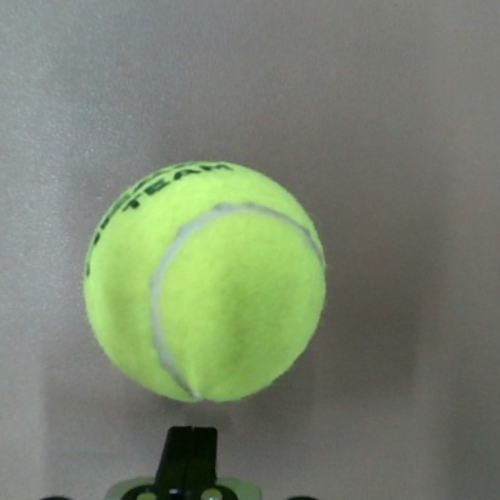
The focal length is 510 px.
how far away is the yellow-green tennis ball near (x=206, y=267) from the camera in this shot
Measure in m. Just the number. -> 0.113
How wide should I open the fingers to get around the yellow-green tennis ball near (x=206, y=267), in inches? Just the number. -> 2.3
